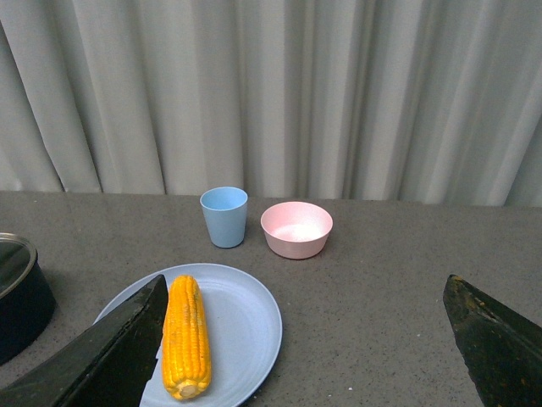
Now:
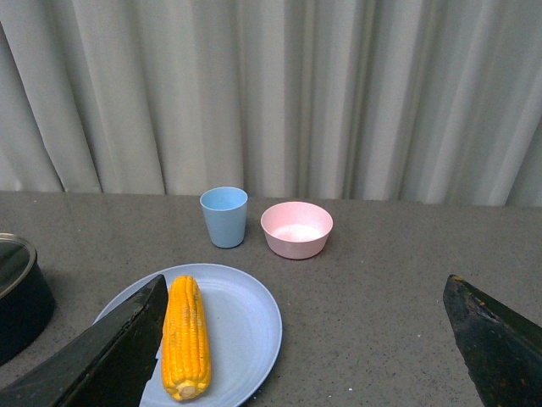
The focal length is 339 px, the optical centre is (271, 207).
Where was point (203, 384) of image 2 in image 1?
[204, 383]
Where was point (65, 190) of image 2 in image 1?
[65, 190]
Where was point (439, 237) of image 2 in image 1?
[439, 237]
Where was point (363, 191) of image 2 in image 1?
[363, 191]
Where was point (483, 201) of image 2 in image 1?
[483, 201]
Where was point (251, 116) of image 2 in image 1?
[251, 116]
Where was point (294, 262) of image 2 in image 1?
[294, 262]
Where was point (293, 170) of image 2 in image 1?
[293, 170]
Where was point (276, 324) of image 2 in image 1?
[276, 323]
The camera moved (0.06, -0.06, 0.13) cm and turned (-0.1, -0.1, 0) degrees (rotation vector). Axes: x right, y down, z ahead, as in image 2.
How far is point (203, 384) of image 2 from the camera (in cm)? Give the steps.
In image 1: (204, 383)
Lens distortion: small
With the camera's turn undone = (204, 383) rotated by (0.1, 0.1, 0) degrees = (205, 382)
Parallax in x = 205 − 203 = 2 px, too small to triangulate
Estimated depth ≈ 32.7 cm
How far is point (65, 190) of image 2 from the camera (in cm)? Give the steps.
In image 1: (65, 190)
Lens distortion: small
With the camera's turn undone = (65, 190) rotated by (0.1, 0.1, 0) degrees = (66, 189)
Parallax in x = 66 − 65 = 1 px, too small to triangulate
Estimated depth ≈ 74.1 cm
